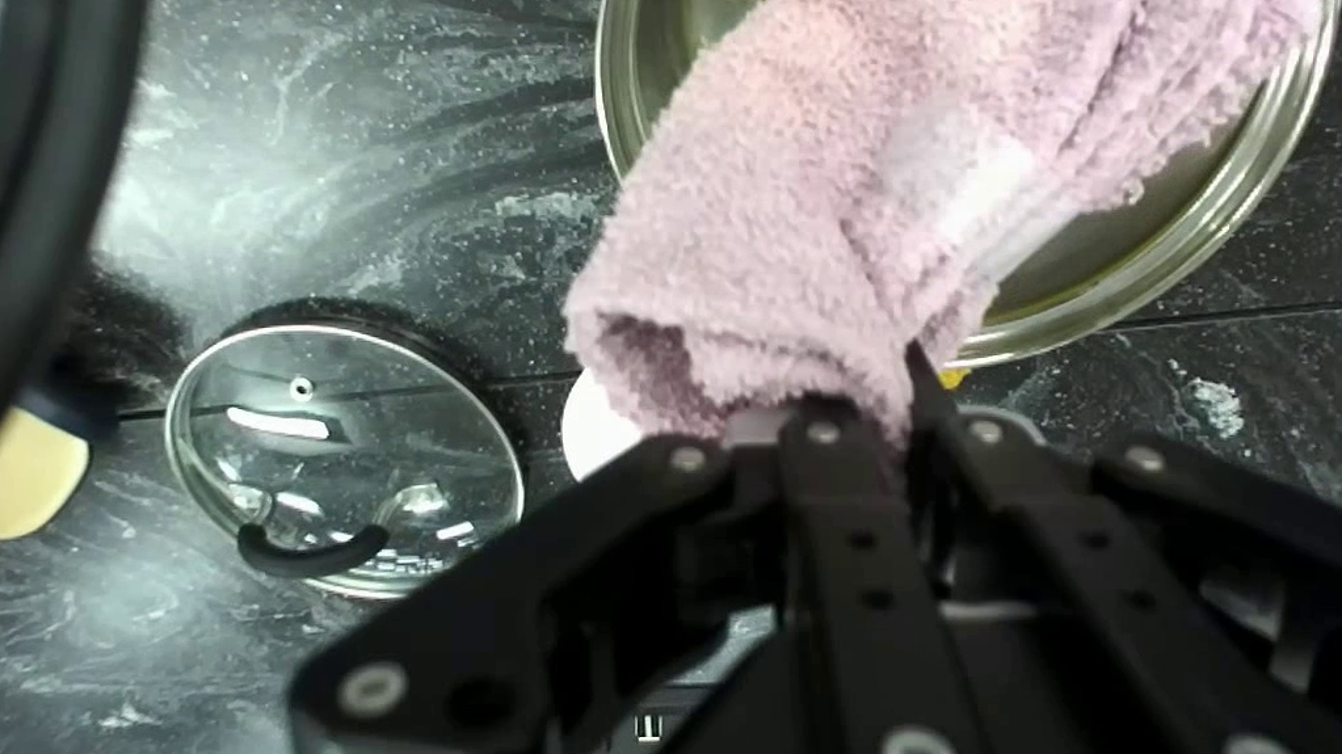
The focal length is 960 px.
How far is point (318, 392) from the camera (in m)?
0.443
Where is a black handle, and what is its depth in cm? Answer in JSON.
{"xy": [303, 564], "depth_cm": 39.9}
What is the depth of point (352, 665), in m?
0.087
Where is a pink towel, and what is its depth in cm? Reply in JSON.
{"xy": [1038, 11], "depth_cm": 15.3}
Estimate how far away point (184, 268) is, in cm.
41.2
